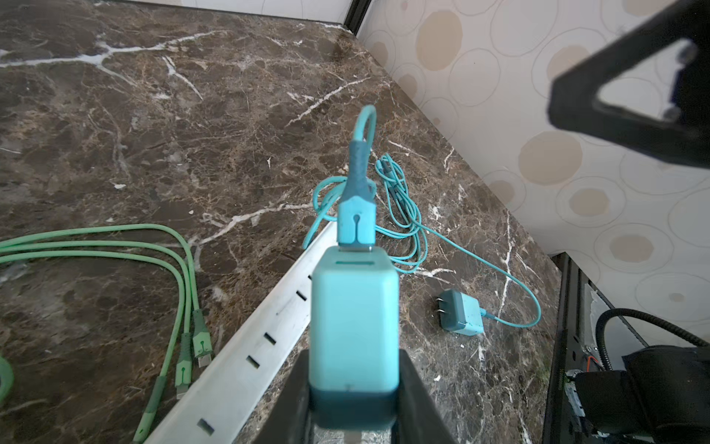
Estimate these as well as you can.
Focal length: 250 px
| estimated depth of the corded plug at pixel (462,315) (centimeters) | 29 |
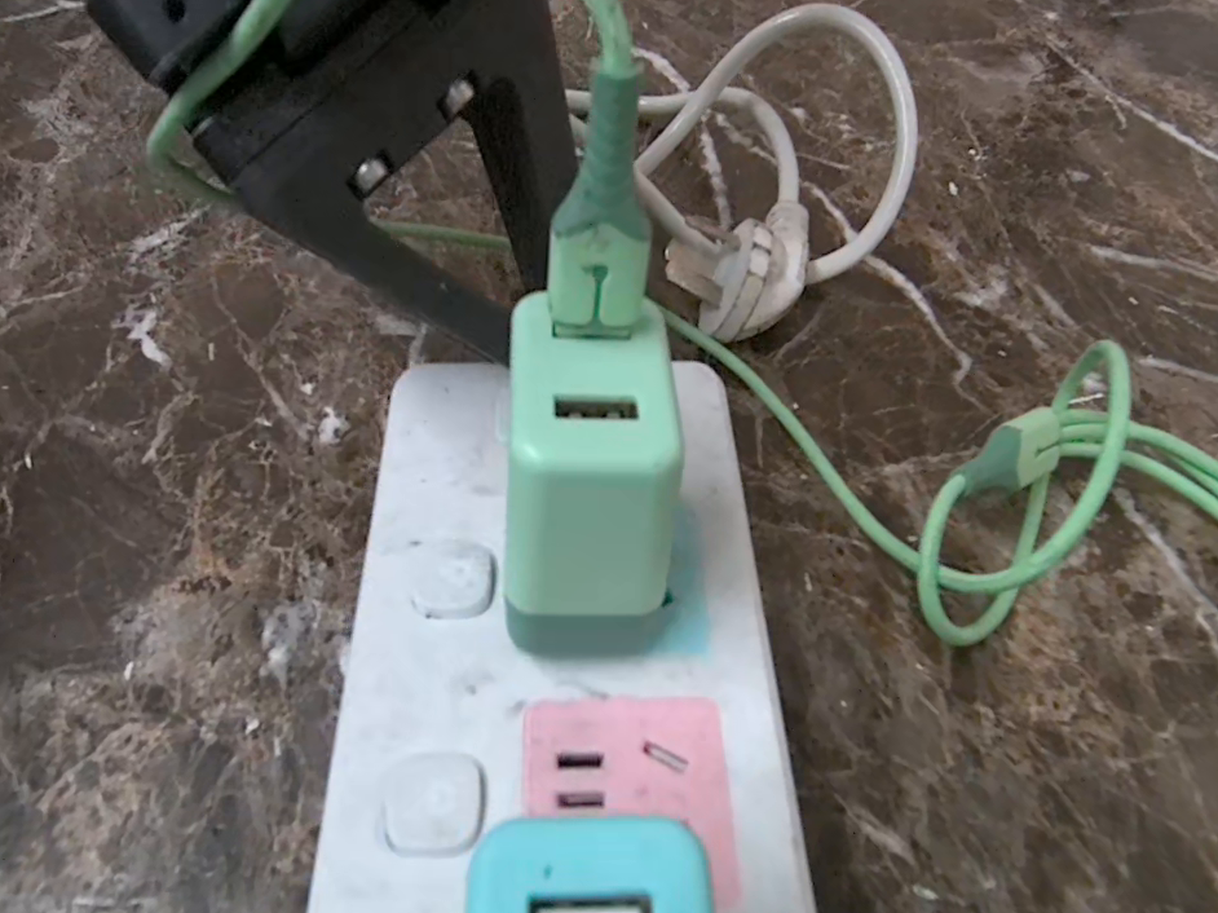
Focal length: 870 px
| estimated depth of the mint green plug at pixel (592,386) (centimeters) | 13 |
